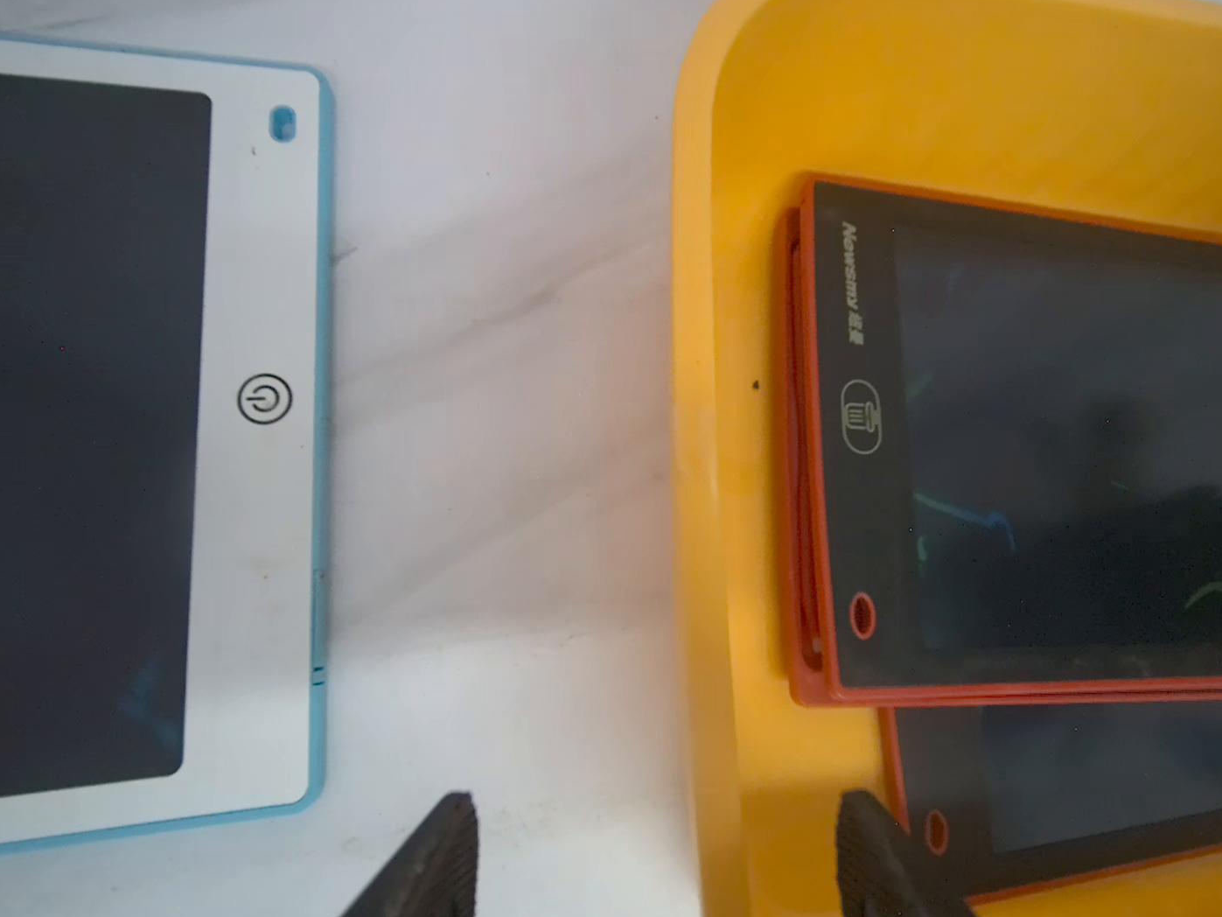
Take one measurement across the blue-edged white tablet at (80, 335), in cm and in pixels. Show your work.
Physical size ≈ 18.6 cm
Opposite edges: (80, 48), (80, 832)
Apparent size = 832 − 48 = 784 px
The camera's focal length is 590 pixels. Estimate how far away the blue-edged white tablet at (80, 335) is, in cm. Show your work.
Distance = focal length × physical size / apparent size = 590 × 18.6 / 784 = 14.0 cm
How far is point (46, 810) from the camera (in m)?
0.13
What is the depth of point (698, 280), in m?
0.10
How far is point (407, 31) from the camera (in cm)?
18.0
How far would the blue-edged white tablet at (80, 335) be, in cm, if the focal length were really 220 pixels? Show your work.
Distance = focal length × physical size / apparent size = 220 × 18.6 / 784 = 5.2 cm
